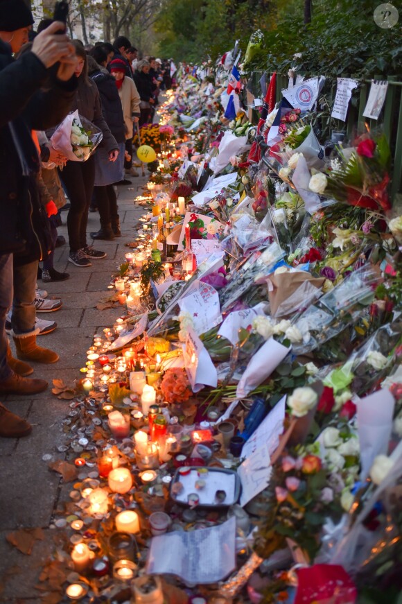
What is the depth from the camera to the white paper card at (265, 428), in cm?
262.5
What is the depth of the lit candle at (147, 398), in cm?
308.2
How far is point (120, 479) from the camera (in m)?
2.562
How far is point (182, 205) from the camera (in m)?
6.180
